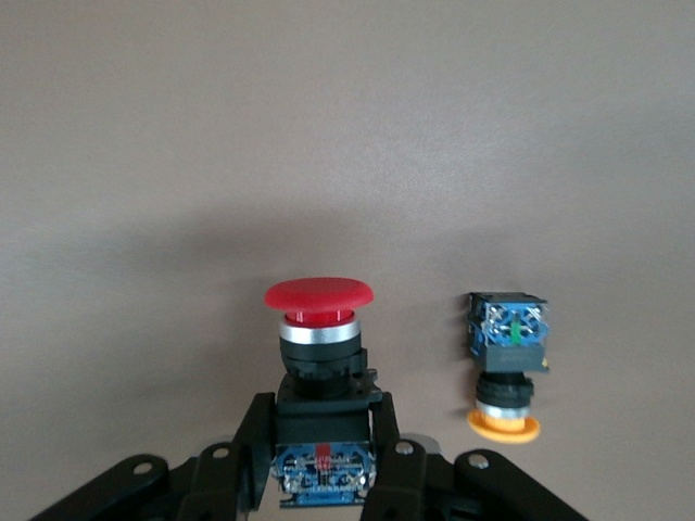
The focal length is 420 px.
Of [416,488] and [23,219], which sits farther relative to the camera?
[23,219]

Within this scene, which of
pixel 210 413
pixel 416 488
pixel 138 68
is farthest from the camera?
pixel 210 413

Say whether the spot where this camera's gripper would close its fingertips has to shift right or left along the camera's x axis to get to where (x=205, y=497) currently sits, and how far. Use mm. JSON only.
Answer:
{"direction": "left", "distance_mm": 21}

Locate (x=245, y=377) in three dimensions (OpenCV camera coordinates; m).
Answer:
(-0.061, 0.067, 0.245)

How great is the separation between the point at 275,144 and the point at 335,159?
33 millimetres

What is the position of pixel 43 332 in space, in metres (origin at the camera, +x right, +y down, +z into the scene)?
(-0.174, 0.040, 0.236)

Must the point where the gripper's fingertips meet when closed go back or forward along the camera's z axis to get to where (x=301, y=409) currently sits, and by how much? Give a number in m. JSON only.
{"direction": "back", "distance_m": 0.024}

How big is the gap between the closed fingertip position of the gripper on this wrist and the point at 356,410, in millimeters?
29

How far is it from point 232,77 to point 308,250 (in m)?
0.100

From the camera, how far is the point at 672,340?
25.1cm

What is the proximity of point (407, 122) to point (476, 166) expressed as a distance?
45 millimetres

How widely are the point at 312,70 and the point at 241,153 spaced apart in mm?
58

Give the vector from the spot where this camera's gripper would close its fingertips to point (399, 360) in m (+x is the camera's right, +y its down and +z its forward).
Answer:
(0.040, -0.002, 0.083)

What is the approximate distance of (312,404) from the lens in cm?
14.0

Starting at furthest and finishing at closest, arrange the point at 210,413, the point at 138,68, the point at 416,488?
the point at 210,413 → the point at 138,68 → the point at 416,488

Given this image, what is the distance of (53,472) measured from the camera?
248 millimetres

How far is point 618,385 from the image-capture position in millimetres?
254

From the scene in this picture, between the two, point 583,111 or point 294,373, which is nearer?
point 294,373

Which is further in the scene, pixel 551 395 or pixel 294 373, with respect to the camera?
pixel 551 395

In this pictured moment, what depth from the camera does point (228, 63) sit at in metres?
0.221

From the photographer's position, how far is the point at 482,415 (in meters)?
0.234

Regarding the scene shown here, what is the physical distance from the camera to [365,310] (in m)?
0.241

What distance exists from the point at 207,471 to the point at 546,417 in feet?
0.719

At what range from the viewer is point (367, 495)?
9.0 cm

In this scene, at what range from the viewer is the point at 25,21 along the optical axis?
0.214 meters

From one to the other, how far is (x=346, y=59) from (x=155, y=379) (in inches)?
8.24

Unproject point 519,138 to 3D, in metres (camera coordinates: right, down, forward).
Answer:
(0.094, -0.069, 0.231)
